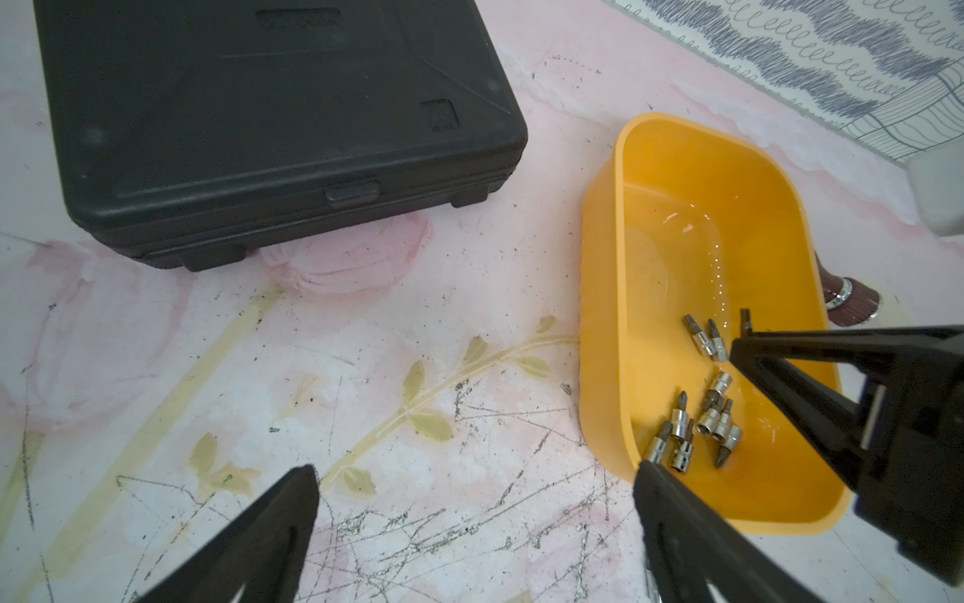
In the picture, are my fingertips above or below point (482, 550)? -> above
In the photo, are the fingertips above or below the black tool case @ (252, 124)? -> below
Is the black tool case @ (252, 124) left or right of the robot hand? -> left
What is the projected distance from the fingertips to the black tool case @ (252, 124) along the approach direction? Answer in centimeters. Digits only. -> 12.0
